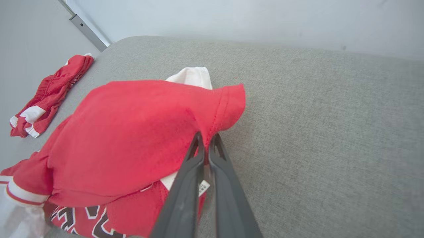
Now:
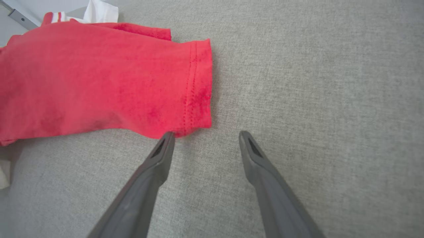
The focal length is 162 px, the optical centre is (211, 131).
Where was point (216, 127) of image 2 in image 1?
moved
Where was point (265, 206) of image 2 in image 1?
on the gripper
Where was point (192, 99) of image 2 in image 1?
moved
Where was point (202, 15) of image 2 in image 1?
[346, 141]
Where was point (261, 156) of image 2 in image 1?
on the gripper
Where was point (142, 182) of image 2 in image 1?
on the gripper
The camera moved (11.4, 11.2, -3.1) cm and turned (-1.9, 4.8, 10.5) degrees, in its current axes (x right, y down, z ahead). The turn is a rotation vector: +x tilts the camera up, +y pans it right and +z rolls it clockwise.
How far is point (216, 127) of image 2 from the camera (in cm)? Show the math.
Same point in image 1: it moved, so can't triangulate
Depth ≈ 11.7 cm
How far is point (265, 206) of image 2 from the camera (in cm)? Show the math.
Same point in image 1: it moves with the camera, so can't triangulate
Depth ≈ 6.9 cm
